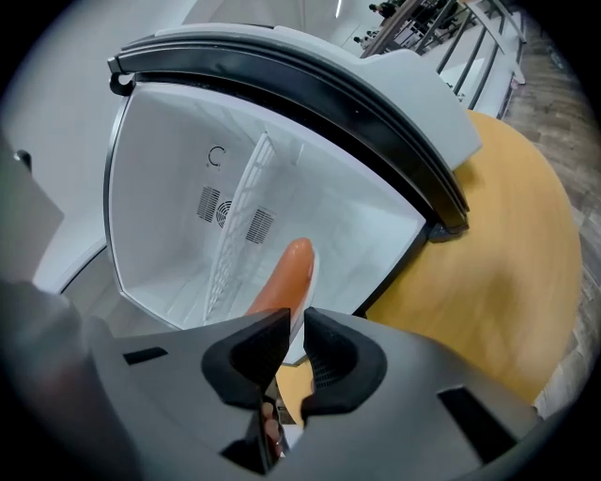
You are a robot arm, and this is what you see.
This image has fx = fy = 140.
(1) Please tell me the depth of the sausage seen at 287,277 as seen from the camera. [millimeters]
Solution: From the lens, the sausage seen at 287,277 is about 132 mm away.
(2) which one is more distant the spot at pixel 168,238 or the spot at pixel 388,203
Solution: When the spot at pixel 168,238 and the spot at pixel 388,203 are compared by camera distance, the farther is the spot at pixel 168,238.
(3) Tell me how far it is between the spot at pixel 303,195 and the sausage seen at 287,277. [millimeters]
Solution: The direct distance between the spot at pixel 303,195 and the sausage seen at 287,277 works out to 246 mm.
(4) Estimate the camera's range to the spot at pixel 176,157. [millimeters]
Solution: The depth of the spot at pixel 176,157 is 204 mm.
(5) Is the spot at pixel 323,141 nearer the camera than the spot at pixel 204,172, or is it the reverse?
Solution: In the comparison between the spot at pixel 323,141 and the spot at pixel 204,172, the closer to the camera is the spot at pixel 323,141.
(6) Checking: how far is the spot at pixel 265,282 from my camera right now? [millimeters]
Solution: Relative to the camera, the spot at pixel 265,282 sits at a depth of 421 mm.
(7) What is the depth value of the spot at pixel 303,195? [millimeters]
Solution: The camera is separated from the spot at pixel 303,195 by 333 mm.
